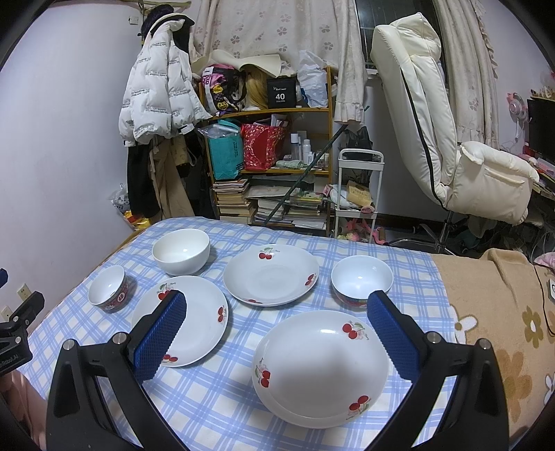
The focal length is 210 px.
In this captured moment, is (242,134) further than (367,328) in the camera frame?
Yes

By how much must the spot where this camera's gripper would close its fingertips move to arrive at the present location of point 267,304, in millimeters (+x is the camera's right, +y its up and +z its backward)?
(-16, -85, -210)

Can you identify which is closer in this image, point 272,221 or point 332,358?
point 332,358

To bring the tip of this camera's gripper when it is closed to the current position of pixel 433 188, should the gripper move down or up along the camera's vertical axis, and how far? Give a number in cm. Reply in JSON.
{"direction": "up", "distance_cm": 18.4}

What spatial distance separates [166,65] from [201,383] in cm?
125.2

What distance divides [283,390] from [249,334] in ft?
0.352

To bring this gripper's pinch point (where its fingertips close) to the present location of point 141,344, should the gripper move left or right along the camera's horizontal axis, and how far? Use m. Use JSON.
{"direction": "left", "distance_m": 0.051}

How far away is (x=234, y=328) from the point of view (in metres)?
0.328

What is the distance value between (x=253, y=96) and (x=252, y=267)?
92.5 cm

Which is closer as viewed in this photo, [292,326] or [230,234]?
[292,326]

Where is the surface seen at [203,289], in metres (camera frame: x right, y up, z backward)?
(-0.141, -0.114, -0.383)

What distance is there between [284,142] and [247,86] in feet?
1.245

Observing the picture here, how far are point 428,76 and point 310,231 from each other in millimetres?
1023

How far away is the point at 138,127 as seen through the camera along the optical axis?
0.701 m

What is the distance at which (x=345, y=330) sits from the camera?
0.979 ft

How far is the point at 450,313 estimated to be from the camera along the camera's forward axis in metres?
0.282

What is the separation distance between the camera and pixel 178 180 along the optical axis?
1139mm

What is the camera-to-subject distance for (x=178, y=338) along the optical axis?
0.300 metres

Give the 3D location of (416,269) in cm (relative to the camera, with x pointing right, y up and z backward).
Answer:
(31.9, -8.9, -40.8)

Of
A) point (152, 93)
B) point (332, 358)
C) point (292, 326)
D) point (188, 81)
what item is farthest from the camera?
point (188, 81)

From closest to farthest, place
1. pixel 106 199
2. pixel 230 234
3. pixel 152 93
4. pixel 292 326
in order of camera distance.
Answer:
pixel 292 326
pixel 230 234
pixel 152 93
pixel 106 199

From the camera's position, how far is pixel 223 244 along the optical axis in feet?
1.774

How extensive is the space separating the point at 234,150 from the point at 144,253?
74.5 centimetres

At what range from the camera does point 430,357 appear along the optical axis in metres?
0.049

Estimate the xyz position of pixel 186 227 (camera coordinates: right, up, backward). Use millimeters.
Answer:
(-287, 9, -635)

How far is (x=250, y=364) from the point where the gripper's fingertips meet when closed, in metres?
0.218

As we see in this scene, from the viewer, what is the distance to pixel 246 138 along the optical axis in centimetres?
104.7
